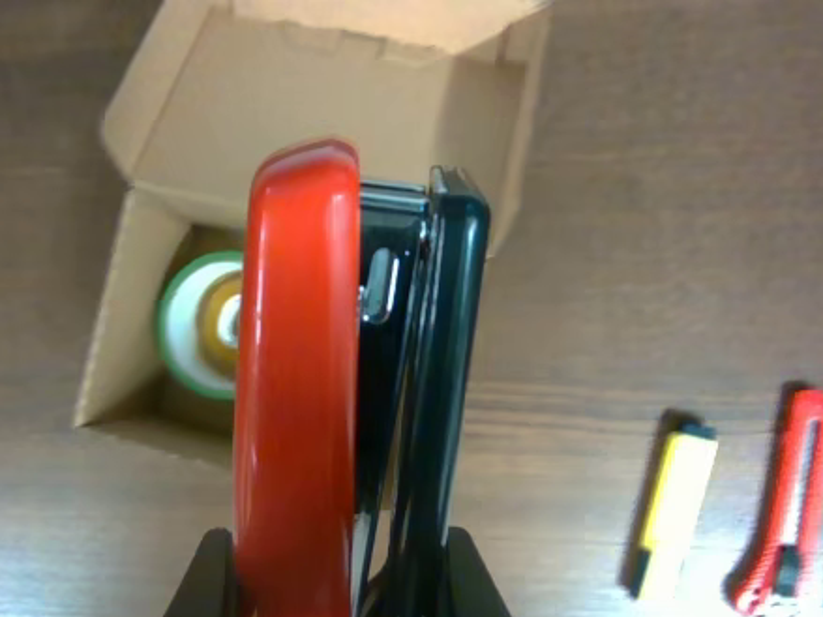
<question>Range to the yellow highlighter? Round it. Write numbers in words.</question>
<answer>thirty-seven centimetres</answer>
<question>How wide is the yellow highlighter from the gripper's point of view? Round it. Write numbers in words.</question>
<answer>three centimetres</answer>
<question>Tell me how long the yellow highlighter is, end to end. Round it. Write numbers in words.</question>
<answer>eleven centimetres</answer>
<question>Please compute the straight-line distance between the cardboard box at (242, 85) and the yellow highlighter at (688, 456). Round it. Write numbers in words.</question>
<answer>thirty-five centimetres</answer>
